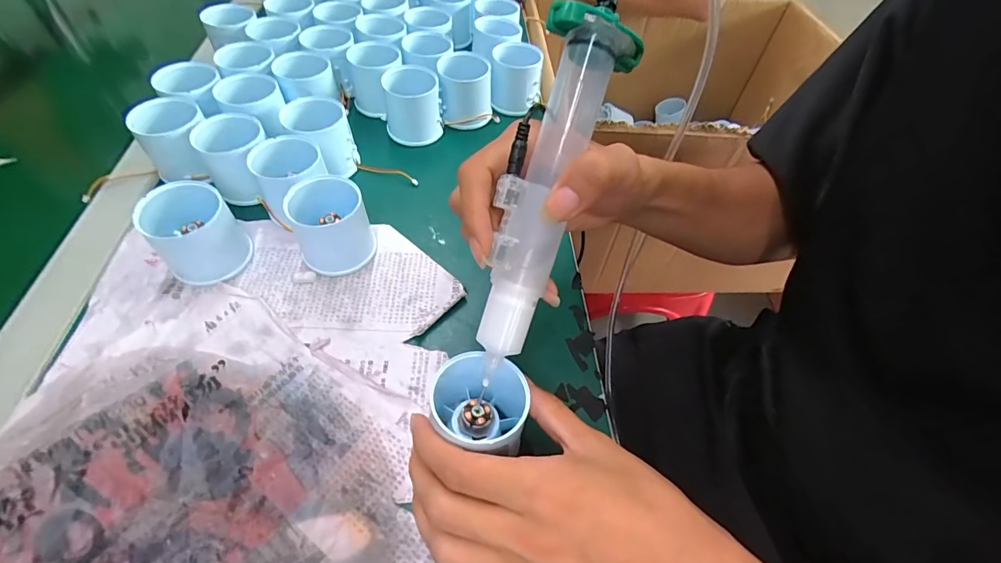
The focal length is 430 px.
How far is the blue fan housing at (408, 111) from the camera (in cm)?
40.8
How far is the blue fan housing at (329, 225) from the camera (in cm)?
31.6
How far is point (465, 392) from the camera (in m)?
0.215
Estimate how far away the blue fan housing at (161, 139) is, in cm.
35.1
